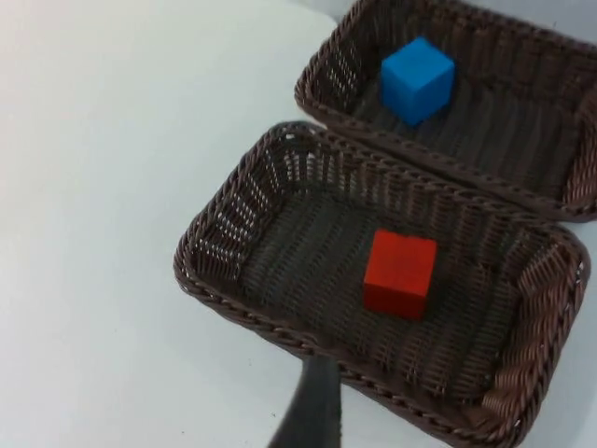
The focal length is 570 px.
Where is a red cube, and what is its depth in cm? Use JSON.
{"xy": [401, 260], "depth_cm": 44.3}
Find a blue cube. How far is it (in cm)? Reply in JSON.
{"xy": [417, 74], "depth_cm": 52.5}
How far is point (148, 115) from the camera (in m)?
0.62
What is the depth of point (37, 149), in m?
0.61
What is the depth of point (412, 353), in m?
0.46
